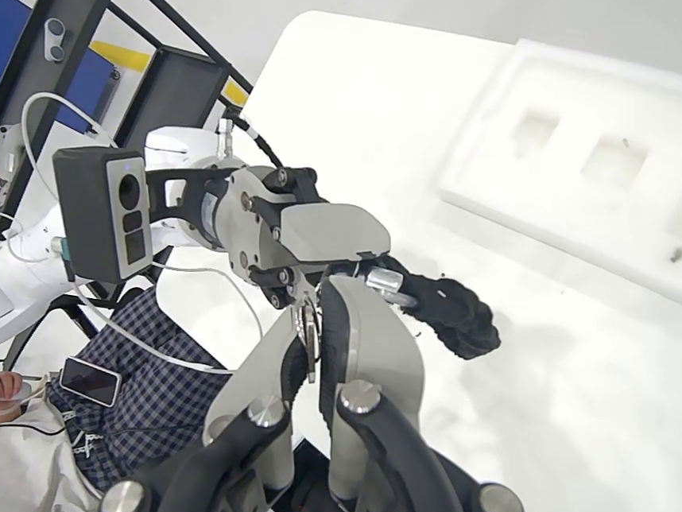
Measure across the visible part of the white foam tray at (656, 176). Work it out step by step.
Physical size ≈ 21.0 cm
Opposite edges: (580, 257), (660, 71)
Size in the image = √((660 - 580)² + (257 - 71)²) = 202 px
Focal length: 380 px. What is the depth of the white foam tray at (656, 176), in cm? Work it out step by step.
Depth = focal length × physical size / size in the image = 380 × 21.0 / 202 = 39.5 cm
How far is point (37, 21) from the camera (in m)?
0.883
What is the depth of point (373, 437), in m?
0.078
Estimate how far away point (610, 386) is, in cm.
38.5
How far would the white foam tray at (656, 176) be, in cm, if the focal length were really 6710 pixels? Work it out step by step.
Depth = focal length × physical size / size in the image = 6710 × 21.0 / 202 = 697.6 cm
